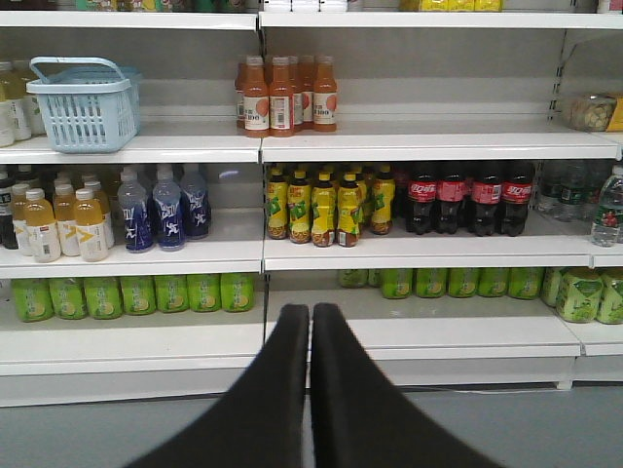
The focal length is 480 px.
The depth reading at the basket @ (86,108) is 1.05 meters.
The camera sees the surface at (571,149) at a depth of 1.20 meters.
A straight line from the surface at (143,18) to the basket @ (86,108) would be 0.23 meters long.
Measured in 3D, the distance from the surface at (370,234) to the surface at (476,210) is 0.31 meters.
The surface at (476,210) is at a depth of 1.39 meters.
